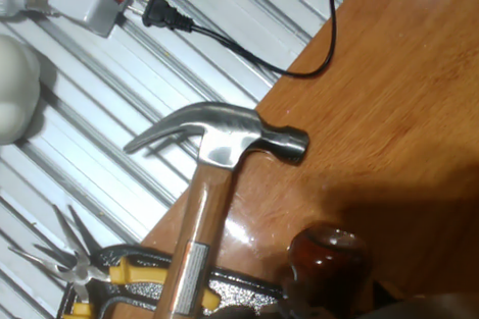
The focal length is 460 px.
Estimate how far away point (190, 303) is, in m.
0.34
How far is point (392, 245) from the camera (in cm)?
38.3
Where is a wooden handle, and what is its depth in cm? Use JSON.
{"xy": [201, 230], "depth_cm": 34.4}
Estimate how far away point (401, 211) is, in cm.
38.4
